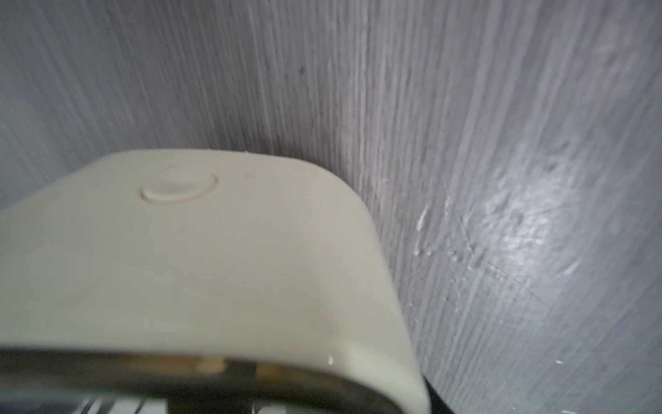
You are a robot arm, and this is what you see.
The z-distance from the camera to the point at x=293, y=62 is 3.1in.
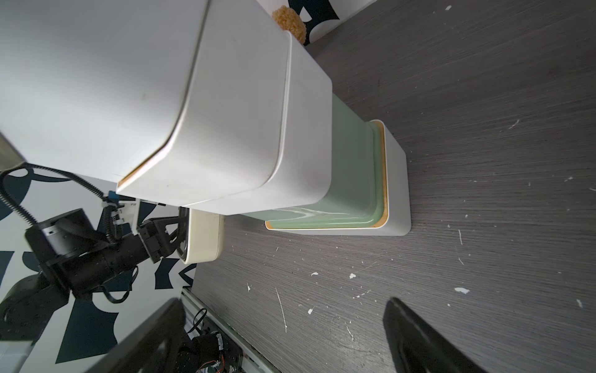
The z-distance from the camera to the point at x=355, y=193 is 8.1in.
